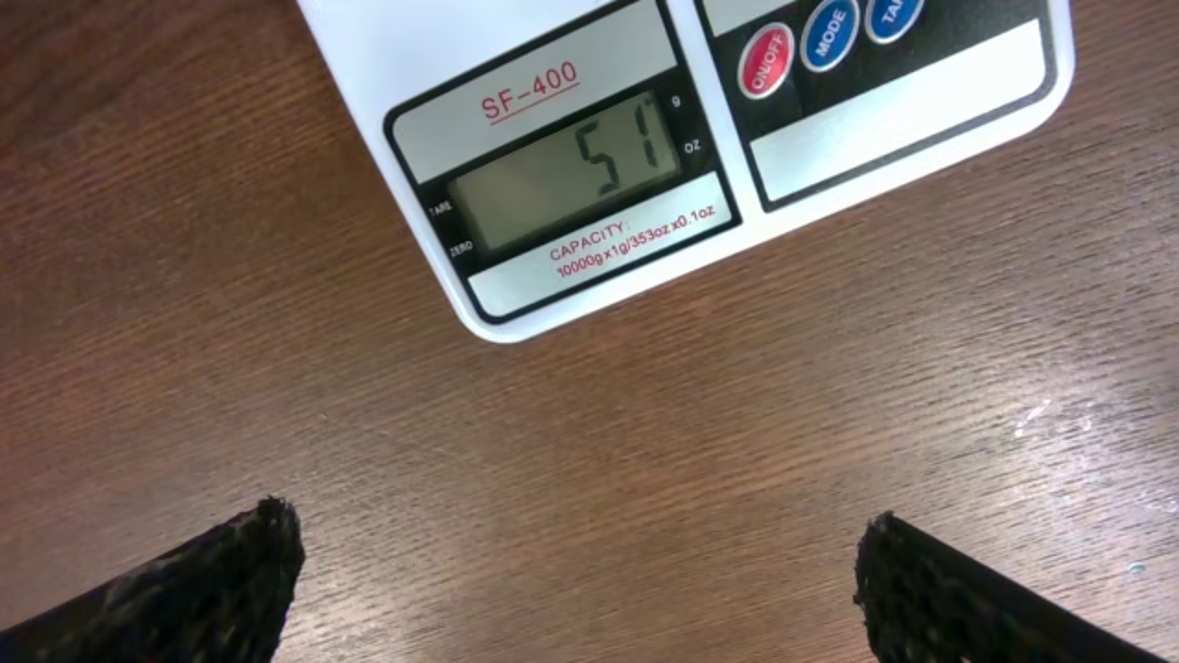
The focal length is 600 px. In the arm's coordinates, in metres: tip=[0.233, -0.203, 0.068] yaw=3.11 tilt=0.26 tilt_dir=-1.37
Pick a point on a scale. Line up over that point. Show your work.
Scale: pixel (555, 221)
Spot straight below the gripper: (604, 397)
Offset right in the image ≈ -0.012 m
Offset up in the image ≈ 0.050 m
Image right, in the arm's axes = (cos(yaw), sin(yaw)) = (cos(3.11), sin(3.11)) = (-1.000, 0.032)
Image up, in the arm's axes = (-sin(yaw), cos(yaw)) = (-0.032, -1.000)
Move = offset right · image right + offset up · image up = -0.012 · (-1.000, 0.032) + 0.050 · (-0.032, -1.000) = (0.010, -0.050) m
Target = tip + move = (0.233, -0.203) + (0.010, -0.050) = (0.243, -0.253) m
Distance to move = √(0.010² + (-0.050)²) = 0.051 m
Already lined up (within 0.02 m)? 0.051 ≥ 0.02, so no
